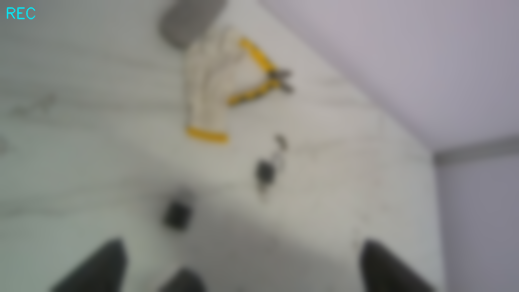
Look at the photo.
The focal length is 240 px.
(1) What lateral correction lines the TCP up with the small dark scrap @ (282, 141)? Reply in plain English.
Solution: For the small dark scrap @ (282, 141): 7.5cm right.
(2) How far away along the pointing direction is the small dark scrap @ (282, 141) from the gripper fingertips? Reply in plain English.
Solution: 34.1cm in the pointing direction.
